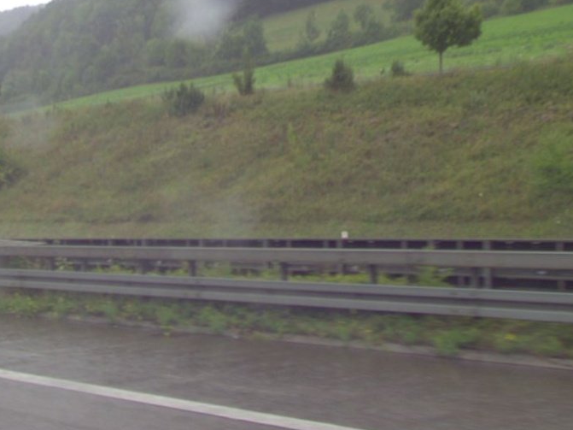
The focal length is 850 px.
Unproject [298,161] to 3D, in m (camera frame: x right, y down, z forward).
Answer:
(0.48, -2.65, 43.76)

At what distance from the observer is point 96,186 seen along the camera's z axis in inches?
2028

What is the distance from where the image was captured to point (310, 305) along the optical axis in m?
11.1

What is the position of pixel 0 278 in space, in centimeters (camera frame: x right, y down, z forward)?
(-509, 109, 1460)

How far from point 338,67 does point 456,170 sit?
1604cm

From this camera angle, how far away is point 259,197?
41.8 m

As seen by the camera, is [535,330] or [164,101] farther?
[164,101]

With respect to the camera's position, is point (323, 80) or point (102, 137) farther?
point (102, 137)

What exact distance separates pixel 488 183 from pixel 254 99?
24793mm

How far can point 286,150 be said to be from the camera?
46910mm

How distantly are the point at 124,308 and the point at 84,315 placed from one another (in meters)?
0.85

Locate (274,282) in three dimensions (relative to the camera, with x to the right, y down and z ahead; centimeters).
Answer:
(-20, 94, 1235)

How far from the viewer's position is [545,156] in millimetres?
33469

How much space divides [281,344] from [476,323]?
2440 mm

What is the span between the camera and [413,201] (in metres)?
36.5

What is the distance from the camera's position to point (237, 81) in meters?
59.3

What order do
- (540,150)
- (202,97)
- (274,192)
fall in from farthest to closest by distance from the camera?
(202,97) → (274,192) → (540,150)

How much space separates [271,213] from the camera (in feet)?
131

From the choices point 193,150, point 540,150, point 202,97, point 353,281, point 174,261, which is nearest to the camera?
point 353,281

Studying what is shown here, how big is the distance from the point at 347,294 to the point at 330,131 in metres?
34.6

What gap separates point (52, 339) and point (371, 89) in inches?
1559

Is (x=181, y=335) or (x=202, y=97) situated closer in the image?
(x=181, y=335)

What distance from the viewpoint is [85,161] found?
5821 centimetres
